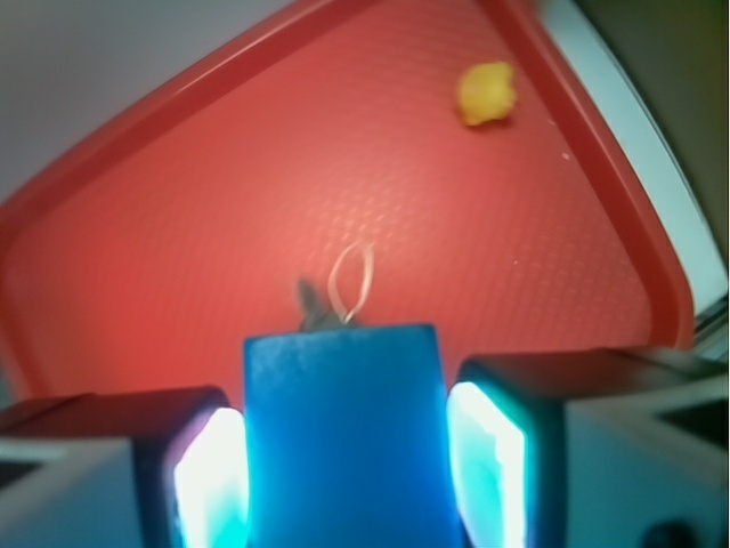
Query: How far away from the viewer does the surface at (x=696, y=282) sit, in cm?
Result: Approximately 21.2 cm
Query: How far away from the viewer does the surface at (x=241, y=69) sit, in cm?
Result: Approximately 23.0 cm
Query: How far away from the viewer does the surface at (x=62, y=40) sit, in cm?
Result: Approximately 18.2 cm
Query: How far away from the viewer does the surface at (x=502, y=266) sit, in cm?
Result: Approximately 21.9 cm
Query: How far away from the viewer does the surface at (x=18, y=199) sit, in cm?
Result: Approximately 24.9 cm
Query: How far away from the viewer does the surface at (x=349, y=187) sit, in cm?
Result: Approximately 22.7 cm
